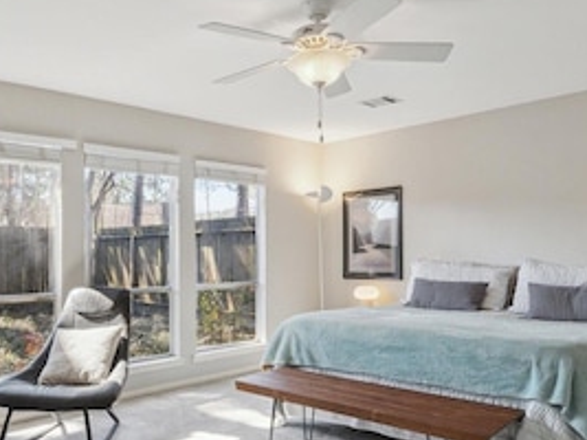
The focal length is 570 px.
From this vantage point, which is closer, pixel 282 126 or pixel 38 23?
pixel 38 23

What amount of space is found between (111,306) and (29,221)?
900 millimetres

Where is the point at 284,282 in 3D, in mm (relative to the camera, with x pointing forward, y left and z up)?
(5906, 115, -669)

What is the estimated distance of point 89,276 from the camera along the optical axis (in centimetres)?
433

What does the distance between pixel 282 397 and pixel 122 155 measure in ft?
8.13

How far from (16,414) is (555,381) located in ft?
11.2

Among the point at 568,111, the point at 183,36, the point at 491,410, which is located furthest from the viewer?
the point at 568,111

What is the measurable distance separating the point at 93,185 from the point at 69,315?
1129 millimetres

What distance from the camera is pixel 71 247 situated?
4.23 metres

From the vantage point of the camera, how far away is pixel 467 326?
11.5 feet

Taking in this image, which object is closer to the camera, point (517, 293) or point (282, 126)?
point (517, 293)

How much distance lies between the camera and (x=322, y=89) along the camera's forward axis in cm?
335

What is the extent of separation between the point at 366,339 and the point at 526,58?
2.06 metres

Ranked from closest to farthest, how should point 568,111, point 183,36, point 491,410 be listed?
point 491,410, point 183,36, point 568,111

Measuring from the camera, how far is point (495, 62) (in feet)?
12.8

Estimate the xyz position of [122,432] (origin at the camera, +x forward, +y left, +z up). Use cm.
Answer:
(357, 113, -139)

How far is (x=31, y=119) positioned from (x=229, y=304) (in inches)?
96.8

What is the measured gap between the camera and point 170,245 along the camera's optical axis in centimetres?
497

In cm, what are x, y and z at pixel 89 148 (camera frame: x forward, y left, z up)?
(436, 159, 54)

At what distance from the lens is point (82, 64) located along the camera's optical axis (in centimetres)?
369

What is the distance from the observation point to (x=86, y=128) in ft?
14.4

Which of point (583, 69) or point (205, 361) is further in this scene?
point (205, 361)

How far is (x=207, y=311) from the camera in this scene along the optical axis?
5289 millimetres
